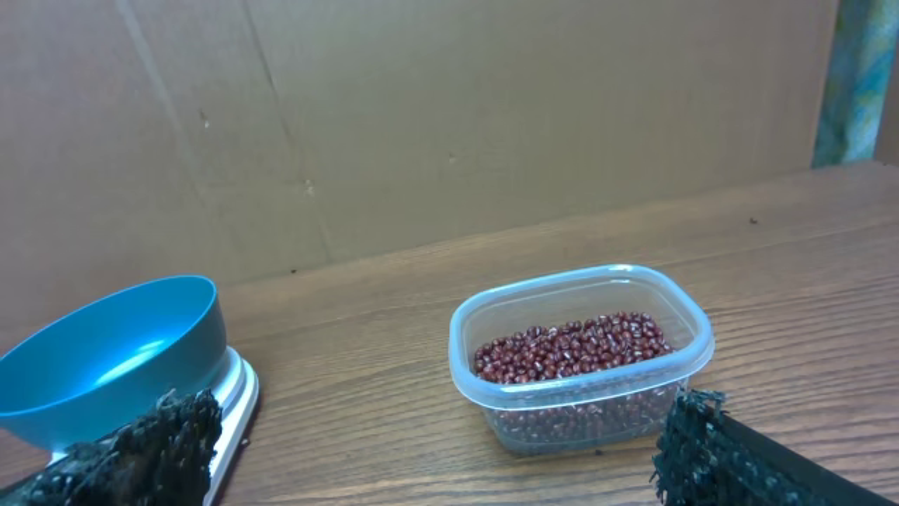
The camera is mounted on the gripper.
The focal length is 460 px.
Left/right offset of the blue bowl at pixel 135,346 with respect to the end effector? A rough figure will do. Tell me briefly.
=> Should be 11 inches to the left.
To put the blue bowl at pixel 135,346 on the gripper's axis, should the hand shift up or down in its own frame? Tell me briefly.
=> You'd move down.
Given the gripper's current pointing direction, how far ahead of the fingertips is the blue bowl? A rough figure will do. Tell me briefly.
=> Close to 11 inches.
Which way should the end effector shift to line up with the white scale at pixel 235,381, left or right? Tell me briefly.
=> Left, judging by the image.
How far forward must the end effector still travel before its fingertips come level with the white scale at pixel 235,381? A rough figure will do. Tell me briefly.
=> 9 inches in the pointing direction.
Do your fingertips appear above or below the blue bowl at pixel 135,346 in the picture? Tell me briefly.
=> The fingertips appear below the blue bowl at pixel 135,346 in the picture.
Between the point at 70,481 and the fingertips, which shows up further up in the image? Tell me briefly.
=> In the image, the fingertips appear further up.
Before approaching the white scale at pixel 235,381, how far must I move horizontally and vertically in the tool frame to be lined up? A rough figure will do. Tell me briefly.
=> You'd move 7 inches to the left and 7 inches down.
